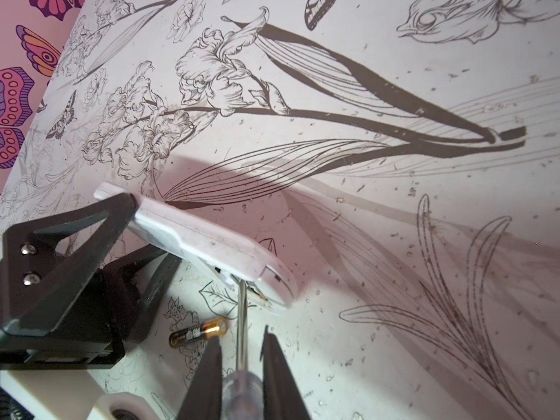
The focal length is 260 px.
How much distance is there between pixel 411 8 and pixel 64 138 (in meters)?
0.434

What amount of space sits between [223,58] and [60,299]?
0.713 feet

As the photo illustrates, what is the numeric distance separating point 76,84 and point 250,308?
0.444m

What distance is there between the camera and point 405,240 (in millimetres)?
144

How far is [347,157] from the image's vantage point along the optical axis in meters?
0.167

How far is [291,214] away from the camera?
0.172 meters

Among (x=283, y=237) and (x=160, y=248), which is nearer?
(x=283, y=237)

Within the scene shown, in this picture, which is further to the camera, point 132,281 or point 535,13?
point 132,281

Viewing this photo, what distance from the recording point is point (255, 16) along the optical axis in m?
0.231

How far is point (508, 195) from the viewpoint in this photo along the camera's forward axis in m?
0.133

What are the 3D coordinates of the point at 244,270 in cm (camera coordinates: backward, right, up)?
(-11.9, -1.7, -2.5)

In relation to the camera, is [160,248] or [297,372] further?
[160,248]

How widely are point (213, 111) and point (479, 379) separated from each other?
22.5 centimetres

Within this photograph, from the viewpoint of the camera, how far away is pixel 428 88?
157 millimetres

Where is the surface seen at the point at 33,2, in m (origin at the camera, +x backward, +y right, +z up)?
(-0.433, -0.476, 0.376)

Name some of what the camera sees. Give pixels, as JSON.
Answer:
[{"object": "clear-handled screwdriver", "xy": [243, 396]}]

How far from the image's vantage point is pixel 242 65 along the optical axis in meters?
0.224

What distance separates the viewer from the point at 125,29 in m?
0.342
